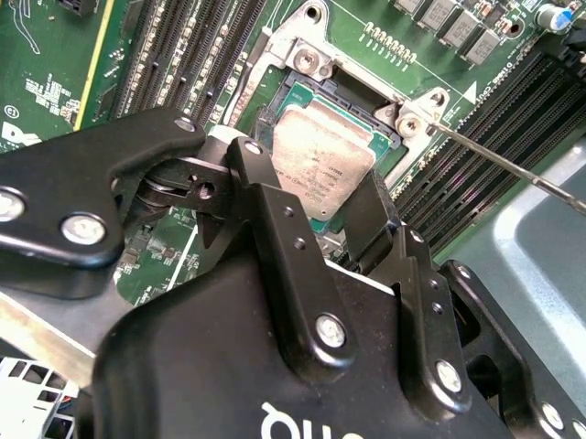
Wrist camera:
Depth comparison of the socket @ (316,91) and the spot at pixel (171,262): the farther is the spot at pixel (171,262).
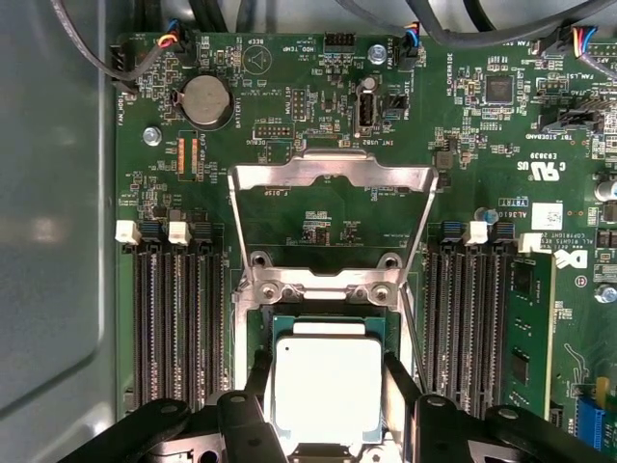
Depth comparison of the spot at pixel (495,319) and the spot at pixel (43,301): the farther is the spot at pixel (495,319).
